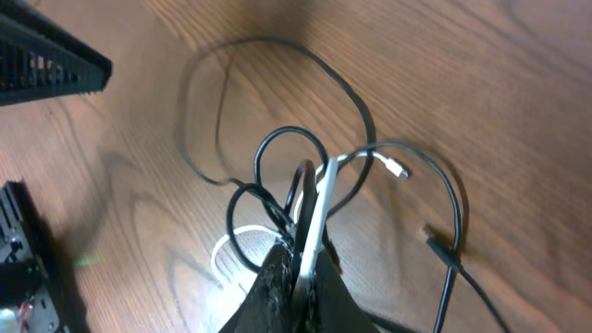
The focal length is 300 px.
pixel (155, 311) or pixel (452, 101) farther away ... Pixel (155, 311).
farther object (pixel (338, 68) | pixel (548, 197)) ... Pixel (338, 68).
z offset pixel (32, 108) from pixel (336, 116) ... 24.4 centimetres.
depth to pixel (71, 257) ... 45.0 centimetres.
